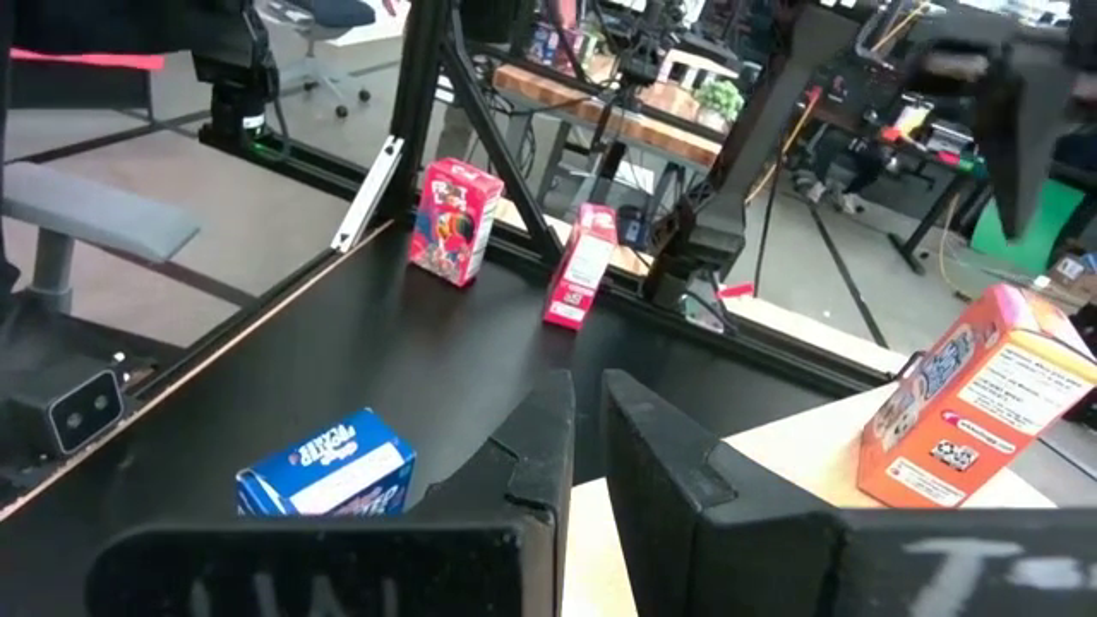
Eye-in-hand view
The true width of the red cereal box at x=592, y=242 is 4.5 centimeters.
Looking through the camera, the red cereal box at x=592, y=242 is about 56.9 centimeters away.
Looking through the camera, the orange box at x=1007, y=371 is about 27.8 centimeters away.
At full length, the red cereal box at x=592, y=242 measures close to 13.7 centimeters.
